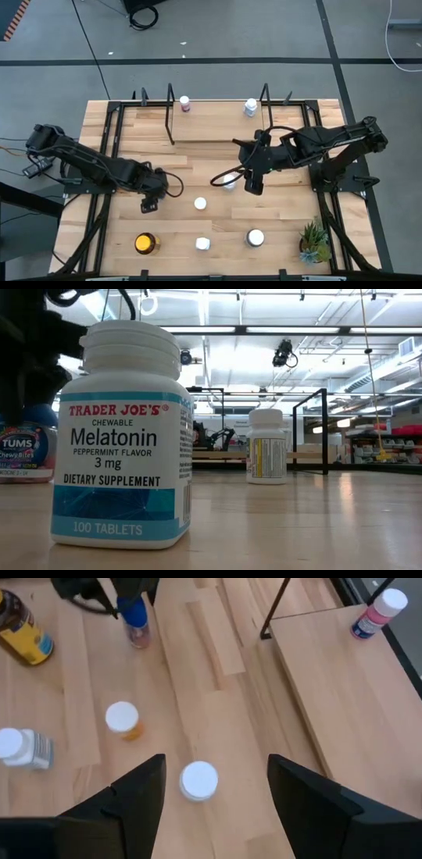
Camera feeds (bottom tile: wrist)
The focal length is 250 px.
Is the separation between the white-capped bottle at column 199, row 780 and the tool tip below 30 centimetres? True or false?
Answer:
true
